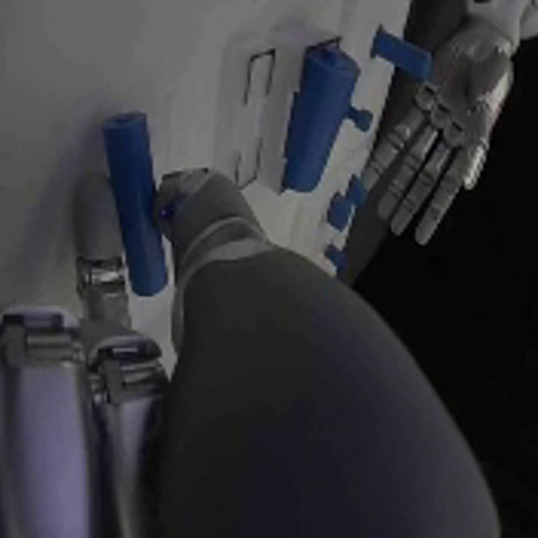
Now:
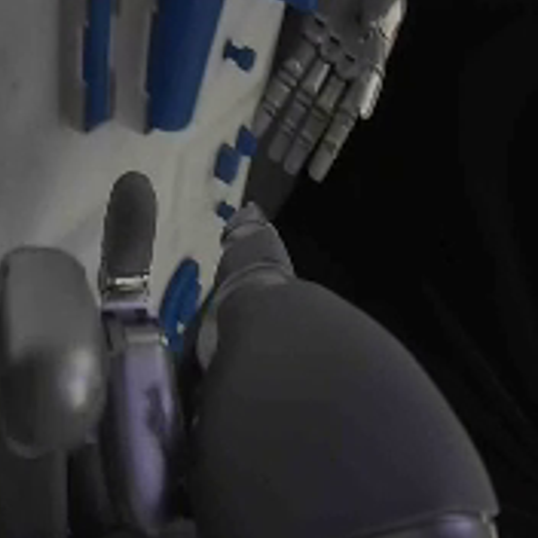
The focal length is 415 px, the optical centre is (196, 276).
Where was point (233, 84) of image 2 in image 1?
[348, 139]
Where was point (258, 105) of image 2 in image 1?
[368, 159]
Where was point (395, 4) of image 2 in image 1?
[502, 79]
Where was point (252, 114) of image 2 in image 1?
[362, 166]
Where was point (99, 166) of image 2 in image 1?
hidden
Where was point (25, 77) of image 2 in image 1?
[192, 147]
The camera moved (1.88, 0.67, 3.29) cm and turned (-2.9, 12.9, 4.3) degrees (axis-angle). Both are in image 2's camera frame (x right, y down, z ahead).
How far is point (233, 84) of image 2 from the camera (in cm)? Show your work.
In image 1: (348, 139)
Lens distortion: too large to triangulate
Depth ~ 32.7 cm
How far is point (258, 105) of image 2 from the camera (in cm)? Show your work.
In image 1: (368, 159)
Lens distortion: too large to triangulate
Depth ~ 38.8 cm
